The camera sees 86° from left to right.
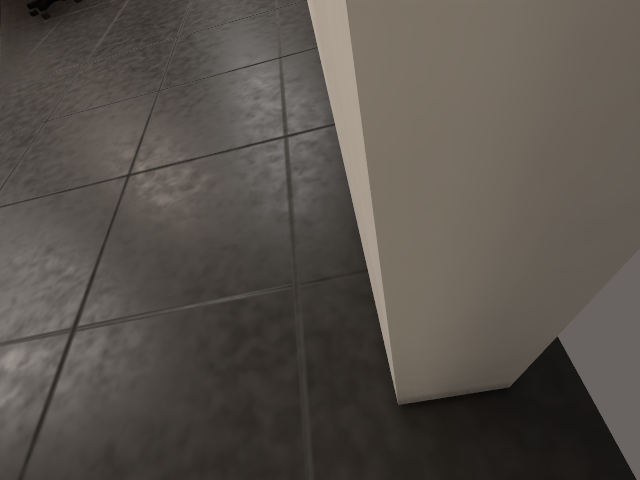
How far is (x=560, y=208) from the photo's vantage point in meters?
0.21

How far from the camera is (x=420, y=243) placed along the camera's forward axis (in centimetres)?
22.9

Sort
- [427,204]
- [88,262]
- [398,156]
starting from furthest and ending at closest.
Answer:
[88,262] > [427,204] > [398,156]

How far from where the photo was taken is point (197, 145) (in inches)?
50.45

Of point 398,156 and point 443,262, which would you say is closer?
point 398,156

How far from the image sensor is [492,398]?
1.993 feet

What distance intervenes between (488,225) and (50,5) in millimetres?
4501

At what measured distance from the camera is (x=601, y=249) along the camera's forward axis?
26.0cm

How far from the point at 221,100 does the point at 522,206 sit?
1465 mm

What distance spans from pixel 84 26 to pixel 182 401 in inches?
118.73

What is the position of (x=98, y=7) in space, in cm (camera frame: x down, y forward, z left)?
(-188.6, 276.9, 179.7)

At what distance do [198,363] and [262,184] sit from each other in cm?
55.5

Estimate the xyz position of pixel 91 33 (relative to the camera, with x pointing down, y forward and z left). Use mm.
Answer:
(-1447, 2392, 1601)

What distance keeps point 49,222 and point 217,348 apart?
87.8cm

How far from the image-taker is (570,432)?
1.827ft

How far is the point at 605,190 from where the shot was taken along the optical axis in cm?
20.5

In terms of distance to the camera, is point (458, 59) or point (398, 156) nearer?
point (458, 59)

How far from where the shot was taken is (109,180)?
1.27 meters

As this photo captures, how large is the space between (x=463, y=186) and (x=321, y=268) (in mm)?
666

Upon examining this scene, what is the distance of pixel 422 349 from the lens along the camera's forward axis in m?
0.40

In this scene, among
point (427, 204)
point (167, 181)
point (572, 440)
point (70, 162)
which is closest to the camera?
point (427, 204)

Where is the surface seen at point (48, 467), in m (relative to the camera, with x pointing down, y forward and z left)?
(0.465, 0.698, 0.555)

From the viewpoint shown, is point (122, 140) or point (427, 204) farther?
point (122, 140)
